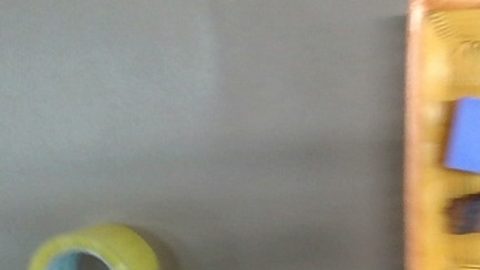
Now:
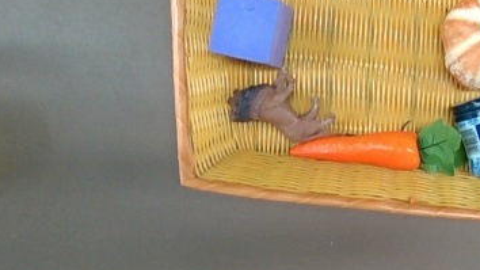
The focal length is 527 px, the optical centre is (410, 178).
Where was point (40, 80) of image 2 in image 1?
[229, 193]
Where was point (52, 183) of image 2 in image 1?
out of view
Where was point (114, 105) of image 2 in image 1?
[310, 217]
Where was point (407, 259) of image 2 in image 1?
out of view
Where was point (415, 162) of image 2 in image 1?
out of view
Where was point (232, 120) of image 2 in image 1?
[451, 232]
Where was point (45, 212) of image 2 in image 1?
out of view
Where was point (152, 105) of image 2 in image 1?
[353, 215]
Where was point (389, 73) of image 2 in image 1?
out of view
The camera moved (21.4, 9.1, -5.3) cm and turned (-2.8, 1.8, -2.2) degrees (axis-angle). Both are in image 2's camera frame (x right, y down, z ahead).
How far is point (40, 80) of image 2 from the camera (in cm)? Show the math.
Same point in image 1: (229, 193)
Lens distortion: too large to triangulate
Depth ≈ 58.3 cm
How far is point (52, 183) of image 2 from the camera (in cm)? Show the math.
Same point in image 1: out of view, so can't triangulate
Depth ≈ 60.3 cm
